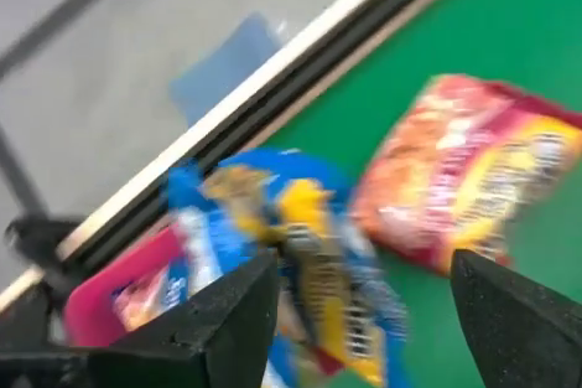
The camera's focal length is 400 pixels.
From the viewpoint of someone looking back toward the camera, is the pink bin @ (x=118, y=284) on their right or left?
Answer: right
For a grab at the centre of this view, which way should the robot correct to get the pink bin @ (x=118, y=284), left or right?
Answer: left
